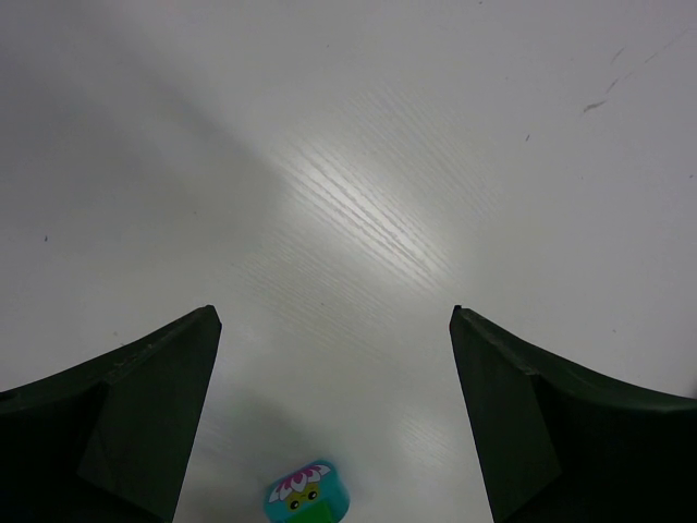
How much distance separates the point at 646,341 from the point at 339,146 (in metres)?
0.382

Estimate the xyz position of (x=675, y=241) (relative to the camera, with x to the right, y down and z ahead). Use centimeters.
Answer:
(30.5, -1.9, 39.9)

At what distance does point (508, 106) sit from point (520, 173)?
0.169 ft

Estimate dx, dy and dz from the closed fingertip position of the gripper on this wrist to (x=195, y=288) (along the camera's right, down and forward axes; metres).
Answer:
(-0.096, -0.001, 0.129)

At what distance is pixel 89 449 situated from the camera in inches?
3.03

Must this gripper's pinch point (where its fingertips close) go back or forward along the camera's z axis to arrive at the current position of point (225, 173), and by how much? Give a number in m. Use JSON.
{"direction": "forward", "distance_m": 0.111}

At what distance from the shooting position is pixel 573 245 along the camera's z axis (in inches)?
14.27

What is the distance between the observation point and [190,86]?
240 mm

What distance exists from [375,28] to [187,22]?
10.8 centimetres

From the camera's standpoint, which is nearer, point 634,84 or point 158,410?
point 158,410

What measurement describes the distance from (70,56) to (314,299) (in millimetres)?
198

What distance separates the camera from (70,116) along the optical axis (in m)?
0.228

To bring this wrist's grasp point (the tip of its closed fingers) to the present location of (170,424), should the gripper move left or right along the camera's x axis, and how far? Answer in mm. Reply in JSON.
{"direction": "left", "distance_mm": 41}

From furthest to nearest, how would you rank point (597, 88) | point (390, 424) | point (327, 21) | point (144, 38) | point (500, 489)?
point (390, 424) > point (597, 88) > point (327, 21) > point (144, 38) > point (500, 489)

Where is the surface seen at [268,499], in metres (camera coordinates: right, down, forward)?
(-0.068, 0.193, 0.344)

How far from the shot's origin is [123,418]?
88mm

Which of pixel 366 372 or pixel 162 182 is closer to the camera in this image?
pixel 162 182

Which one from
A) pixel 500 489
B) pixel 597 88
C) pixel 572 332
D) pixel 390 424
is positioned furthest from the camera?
pixel 572 332

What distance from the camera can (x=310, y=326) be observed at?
1.023ft

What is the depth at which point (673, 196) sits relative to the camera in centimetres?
38.0

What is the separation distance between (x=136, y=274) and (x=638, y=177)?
398 mm

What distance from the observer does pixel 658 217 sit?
38.2cm

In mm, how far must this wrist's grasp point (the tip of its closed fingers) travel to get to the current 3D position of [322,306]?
162

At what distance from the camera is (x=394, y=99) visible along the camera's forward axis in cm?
27.7

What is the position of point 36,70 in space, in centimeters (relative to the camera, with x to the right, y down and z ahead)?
(-16.2, -9.8, 21.7)

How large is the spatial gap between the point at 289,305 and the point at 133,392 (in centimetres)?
20.9

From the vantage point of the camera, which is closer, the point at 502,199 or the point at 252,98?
the point at 252,98
